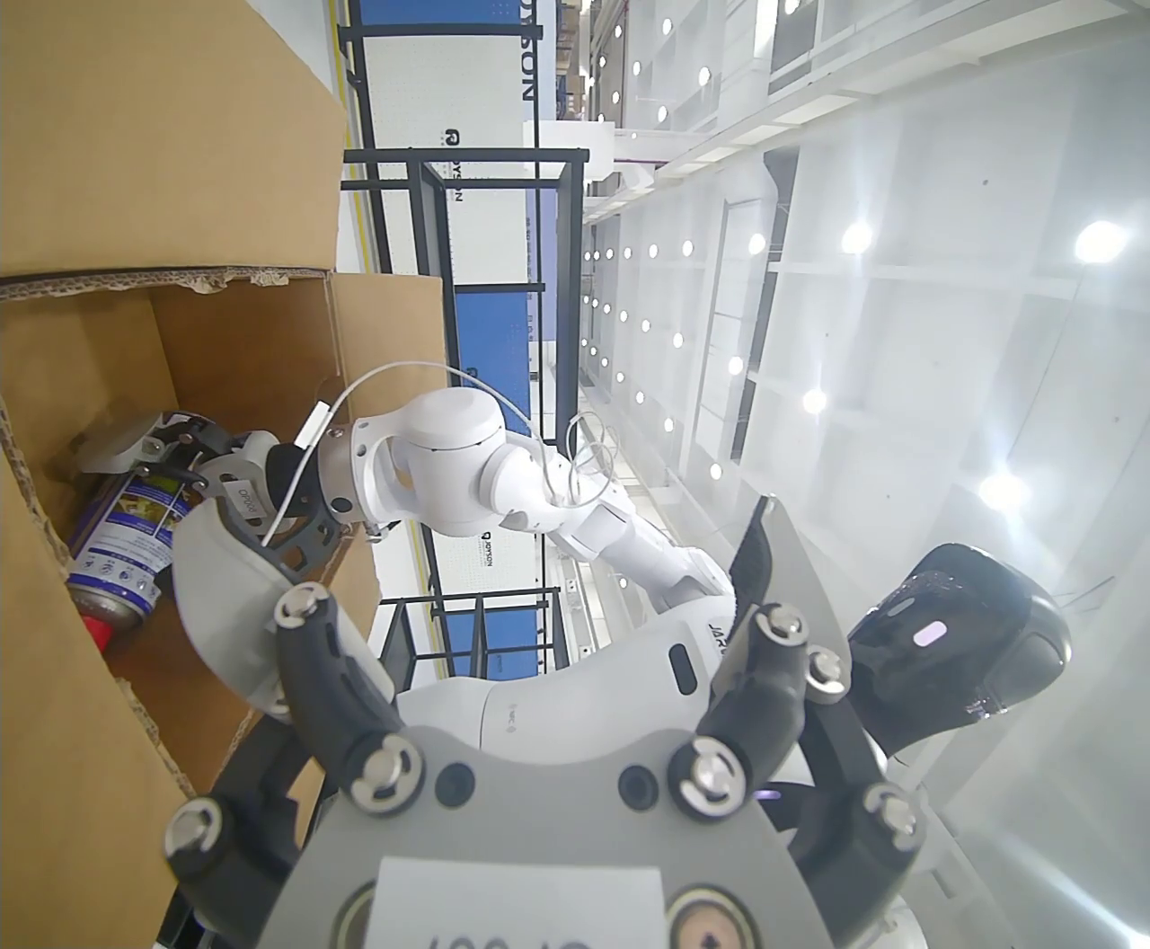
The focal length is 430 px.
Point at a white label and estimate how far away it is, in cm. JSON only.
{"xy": [257, 512], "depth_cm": 30.8}
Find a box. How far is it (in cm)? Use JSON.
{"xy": [173, 149], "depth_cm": 15.3}
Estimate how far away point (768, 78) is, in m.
3.997
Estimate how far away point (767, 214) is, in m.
4.544
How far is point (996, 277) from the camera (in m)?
2.887
